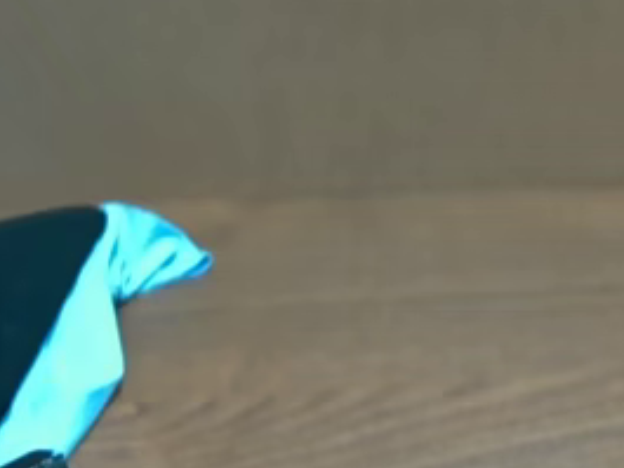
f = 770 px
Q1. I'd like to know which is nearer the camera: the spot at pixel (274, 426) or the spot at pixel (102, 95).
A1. spot at pixel (274, 426)

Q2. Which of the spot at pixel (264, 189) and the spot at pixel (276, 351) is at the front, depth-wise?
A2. spot at pixel (276, 351)

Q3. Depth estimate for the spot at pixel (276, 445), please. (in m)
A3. 0.38

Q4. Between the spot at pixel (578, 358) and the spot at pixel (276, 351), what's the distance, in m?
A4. 0.17

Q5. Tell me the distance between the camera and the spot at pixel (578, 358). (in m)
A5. 0.43

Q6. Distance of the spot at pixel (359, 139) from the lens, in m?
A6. 0.62

